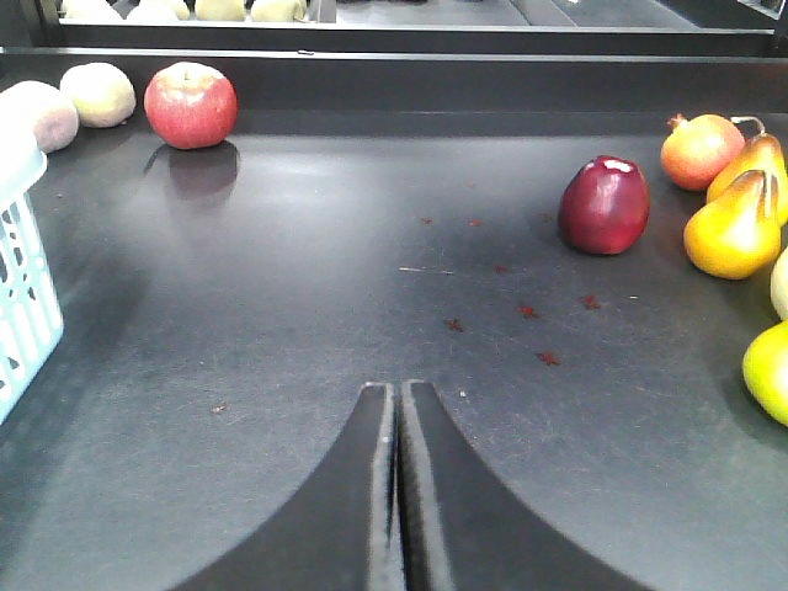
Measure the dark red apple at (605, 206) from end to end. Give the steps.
True span ≈ 8.5 cm
Endpoints: (592, 252), (619, 159)
Apparent span = sqrt((619 - 592)^2 + (252 - 159)^2) = 97 px
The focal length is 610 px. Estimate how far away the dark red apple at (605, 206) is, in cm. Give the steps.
Depth = focal length * true span / apparent span = 610 * 8.5 / 97 = 53.5 cm
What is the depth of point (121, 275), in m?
0.521
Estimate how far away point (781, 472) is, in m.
0.381
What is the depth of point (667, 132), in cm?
79.9
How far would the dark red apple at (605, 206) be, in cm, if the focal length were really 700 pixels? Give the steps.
Depth = focal length * true span / apparent span = 700 * 8.5 / 97 = 61.3 cm
